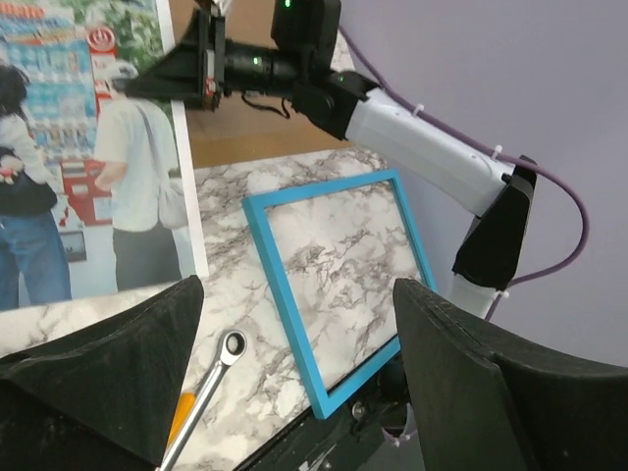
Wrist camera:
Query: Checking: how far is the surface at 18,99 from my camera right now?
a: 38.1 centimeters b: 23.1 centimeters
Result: a
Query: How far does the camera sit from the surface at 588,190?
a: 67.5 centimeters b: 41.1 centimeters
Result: a
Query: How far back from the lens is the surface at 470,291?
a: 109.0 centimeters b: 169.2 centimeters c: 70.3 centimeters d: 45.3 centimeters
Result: d
